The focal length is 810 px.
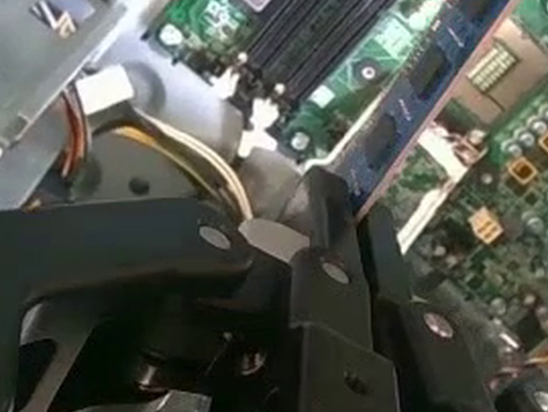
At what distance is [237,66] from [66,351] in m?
0.255

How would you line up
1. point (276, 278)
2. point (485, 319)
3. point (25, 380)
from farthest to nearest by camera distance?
point (485, 319), point (276, 278), point (25, 380)

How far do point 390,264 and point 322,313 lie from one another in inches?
1.30

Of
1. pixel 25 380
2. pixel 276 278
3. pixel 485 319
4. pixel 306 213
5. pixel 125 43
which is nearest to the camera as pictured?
pixel 25 380

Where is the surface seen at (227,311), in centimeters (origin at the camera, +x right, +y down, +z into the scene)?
(-0.6, 1.4, 10.6)

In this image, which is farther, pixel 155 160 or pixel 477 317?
pixel 477 317

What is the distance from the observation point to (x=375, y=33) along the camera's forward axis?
342 millimetres

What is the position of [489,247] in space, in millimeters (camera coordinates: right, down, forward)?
(104, 20, 384)

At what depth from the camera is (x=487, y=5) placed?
0.477ft

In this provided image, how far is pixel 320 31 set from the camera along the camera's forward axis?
1.106 ft

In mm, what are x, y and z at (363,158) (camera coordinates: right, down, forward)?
(18, -9, 158)

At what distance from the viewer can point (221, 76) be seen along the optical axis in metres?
0.336

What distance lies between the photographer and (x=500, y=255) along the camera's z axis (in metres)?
0.386

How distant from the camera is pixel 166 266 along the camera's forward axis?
0.328 feet

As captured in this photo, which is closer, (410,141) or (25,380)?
(25,380)

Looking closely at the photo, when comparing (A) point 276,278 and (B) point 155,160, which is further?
(B) point 155,160

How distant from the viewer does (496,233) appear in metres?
0.368

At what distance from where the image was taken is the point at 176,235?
10.8cm

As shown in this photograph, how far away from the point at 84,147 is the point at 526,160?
19.1 cm

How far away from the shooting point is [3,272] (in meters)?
0.085

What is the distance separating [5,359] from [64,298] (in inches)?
0.57

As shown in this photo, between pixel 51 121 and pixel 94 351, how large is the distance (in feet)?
0.805

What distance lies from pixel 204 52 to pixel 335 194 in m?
0.212
